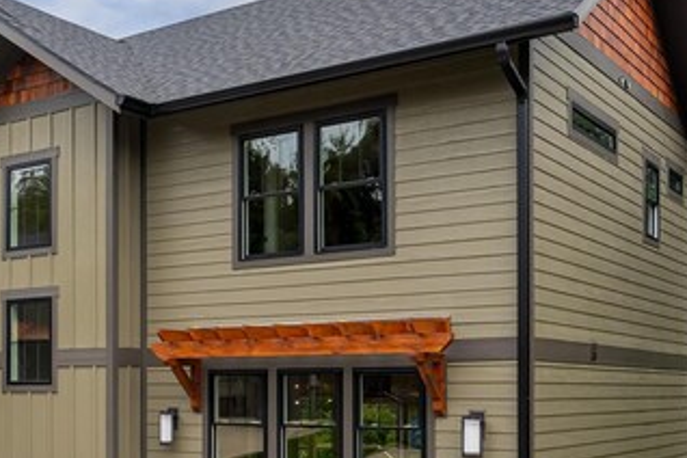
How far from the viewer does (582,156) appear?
9901 mm

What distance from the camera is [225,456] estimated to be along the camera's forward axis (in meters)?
9.84

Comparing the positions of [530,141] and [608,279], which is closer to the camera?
[530,141]

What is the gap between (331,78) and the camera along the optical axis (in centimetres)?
909

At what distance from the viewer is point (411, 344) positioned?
849 centimetres

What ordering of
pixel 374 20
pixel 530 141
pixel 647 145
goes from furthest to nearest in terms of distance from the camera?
1. pixel 647 145
2. pixel 374 20
3. pixel 530 141

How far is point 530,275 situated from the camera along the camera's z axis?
847 cm

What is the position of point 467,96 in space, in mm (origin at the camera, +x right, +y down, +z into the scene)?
(1136, -1225, 8927)

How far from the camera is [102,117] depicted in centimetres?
1040

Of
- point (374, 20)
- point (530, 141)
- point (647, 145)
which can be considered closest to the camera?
point (530, 141)

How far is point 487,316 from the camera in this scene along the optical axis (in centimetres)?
863

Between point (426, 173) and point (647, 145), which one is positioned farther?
point (647, 145)

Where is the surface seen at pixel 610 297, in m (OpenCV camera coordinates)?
(2.90, 0.76, 10.55)

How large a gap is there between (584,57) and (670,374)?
15.9ft

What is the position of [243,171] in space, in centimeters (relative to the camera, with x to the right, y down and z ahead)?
(-110, -62, 1011)

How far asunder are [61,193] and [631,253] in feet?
22.1

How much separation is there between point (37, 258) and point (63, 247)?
0.46 metres

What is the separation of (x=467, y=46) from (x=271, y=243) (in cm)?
294

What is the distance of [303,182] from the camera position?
968cm

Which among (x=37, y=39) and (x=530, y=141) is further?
(x=37, y=39)

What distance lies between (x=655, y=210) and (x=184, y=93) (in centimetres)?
621

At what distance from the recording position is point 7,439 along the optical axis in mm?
10714

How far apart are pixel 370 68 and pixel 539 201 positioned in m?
1.98
